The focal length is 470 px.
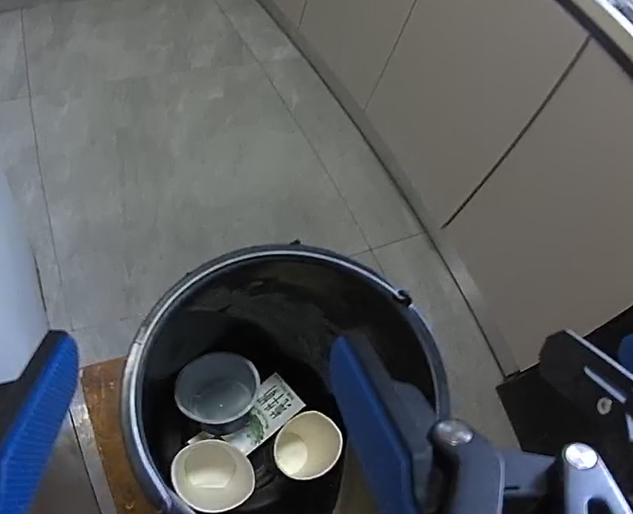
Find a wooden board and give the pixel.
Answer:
[129,479]

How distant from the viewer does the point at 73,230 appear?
1.012 m

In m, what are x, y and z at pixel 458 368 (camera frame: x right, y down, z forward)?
(0.382, 0.291, 1.180)

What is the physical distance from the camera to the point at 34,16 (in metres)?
1.319

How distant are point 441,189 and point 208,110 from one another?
72.0 cm

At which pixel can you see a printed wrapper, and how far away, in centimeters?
(273, 406), 50.6 centimeters

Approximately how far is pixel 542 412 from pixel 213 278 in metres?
1.034

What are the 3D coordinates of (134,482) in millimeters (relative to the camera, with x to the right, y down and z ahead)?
(-189, 261, 457)

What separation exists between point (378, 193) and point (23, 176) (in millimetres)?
999

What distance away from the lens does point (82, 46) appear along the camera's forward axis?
1.314m

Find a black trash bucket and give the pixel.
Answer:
(433, 379)

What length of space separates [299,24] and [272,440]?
1.453 meters

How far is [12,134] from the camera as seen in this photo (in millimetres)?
1072

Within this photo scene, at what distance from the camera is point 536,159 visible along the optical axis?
3.065 feet

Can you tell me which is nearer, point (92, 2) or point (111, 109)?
point (111, 109)

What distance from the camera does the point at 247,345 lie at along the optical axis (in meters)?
0.478

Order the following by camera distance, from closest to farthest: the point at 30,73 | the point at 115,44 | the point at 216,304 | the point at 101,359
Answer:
the point at 216,304, the point at 101,359, the point at 30,73, the point at 115,44

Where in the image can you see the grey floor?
(175, 140)

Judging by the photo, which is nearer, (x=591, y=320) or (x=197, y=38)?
(x=591, y=320)

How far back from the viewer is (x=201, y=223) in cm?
114.2

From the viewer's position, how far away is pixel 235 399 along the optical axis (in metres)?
0.469

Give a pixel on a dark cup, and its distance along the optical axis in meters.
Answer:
(218, 386), 0.471 meters
